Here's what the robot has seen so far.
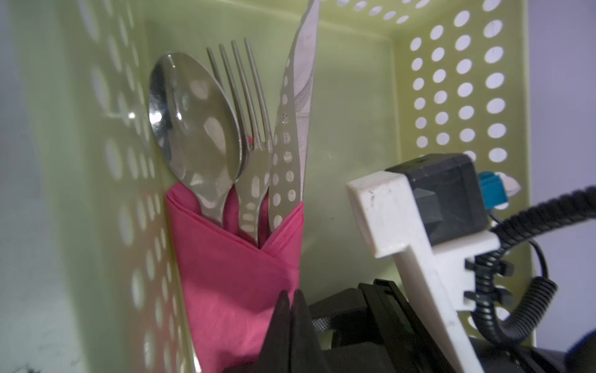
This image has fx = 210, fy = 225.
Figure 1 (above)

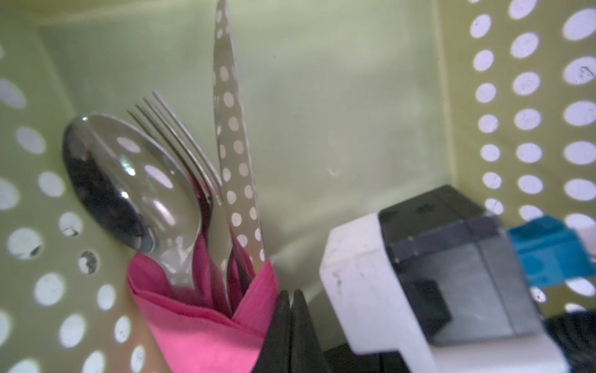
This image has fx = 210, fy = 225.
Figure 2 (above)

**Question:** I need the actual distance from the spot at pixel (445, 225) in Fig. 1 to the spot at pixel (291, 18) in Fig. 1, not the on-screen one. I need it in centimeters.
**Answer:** approximately 15.0 cm

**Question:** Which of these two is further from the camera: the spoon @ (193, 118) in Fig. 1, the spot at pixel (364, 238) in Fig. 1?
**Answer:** the spoon @ (193, 118) in Fig. 1

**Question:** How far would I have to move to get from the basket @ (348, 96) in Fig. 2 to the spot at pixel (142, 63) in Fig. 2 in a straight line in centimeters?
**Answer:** approximately 10.0 cm

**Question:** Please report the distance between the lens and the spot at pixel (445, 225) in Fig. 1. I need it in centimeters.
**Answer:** approximately 8.1 cm

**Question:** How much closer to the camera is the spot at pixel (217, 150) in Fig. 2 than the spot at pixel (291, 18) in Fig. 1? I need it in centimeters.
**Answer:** 4.3 cm

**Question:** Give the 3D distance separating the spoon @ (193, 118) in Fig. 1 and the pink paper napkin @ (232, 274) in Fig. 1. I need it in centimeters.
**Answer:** approximately 7.8 cm

